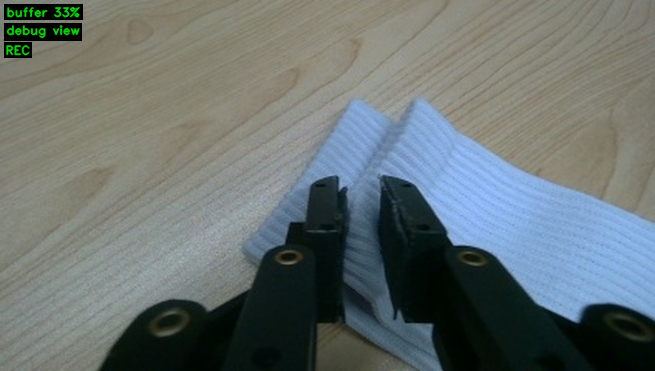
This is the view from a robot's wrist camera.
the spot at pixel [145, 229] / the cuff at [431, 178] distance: 10 cm
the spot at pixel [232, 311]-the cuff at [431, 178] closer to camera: the spot at pixel [232, 311]
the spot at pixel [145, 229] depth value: 11 cm
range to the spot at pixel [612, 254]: 10 cm
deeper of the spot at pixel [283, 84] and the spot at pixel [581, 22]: the spot at pixel [581, 22]
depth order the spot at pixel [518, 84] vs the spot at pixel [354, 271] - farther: the spot at pixel [518, 84]
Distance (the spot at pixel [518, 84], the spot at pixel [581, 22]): 6 cm
